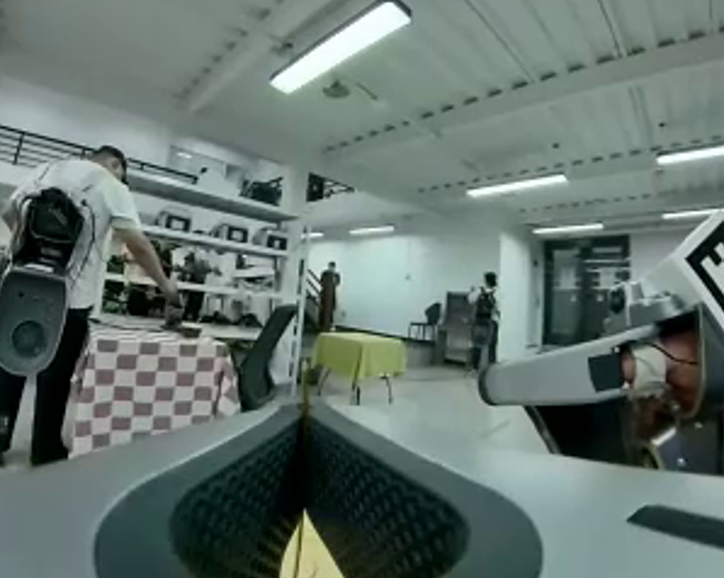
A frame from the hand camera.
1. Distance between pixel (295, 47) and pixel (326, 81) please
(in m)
about 0.58 metres
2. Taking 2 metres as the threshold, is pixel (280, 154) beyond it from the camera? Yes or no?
yes
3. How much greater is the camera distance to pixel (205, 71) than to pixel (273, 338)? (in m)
about 0.90 metres
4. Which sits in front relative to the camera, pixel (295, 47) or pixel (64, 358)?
pixel (64, 358)
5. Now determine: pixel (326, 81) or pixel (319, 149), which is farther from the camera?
pixel (319, 149)
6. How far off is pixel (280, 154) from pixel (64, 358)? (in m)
about 3.64 metres
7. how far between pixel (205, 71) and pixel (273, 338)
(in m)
about 2.69 metres
